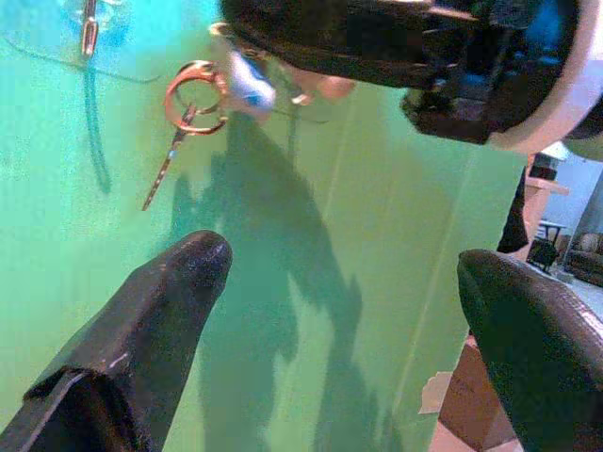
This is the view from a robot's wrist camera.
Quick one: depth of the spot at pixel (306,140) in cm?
20.8 cm.
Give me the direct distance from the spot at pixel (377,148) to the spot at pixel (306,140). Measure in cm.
5.3 cm.
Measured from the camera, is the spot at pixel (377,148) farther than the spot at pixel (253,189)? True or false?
True.
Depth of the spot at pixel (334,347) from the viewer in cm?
26.7 cm.
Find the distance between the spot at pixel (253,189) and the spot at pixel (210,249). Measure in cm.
10.7 cm.
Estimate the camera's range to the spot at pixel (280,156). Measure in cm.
20.1 cm.
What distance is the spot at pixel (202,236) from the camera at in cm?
9.7 cm.
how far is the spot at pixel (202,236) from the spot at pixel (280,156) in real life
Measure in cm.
11.3 cm.
